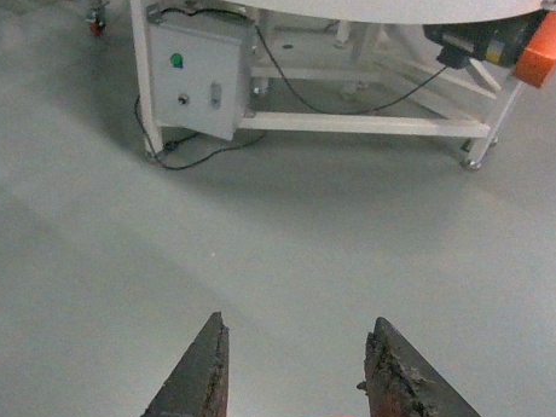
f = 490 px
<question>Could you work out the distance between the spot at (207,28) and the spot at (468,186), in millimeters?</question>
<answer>1013 millimeters</answer>
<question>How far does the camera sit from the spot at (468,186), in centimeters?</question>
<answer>168.6 centimeters</answer>
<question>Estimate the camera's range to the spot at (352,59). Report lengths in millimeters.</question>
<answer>1916 millimeters</answer>
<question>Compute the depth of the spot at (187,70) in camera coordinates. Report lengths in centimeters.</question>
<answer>133.8 centimeters</answer>
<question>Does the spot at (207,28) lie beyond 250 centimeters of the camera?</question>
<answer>no</answer>
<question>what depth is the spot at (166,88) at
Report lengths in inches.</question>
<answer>55.0 inches</answer>
